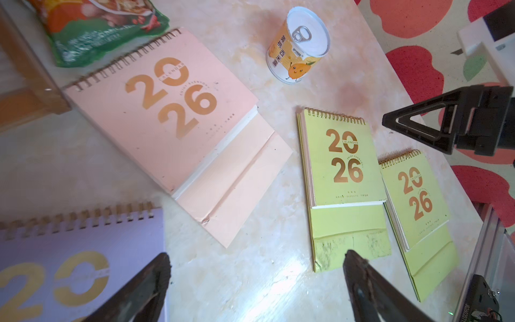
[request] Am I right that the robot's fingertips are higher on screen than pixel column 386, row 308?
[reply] yes
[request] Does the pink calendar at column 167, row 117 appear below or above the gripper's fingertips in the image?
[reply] above
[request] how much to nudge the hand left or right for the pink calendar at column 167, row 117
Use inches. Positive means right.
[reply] -3.7
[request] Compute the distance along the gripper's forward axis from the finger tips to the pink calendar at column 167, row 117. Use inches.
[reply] 5.2
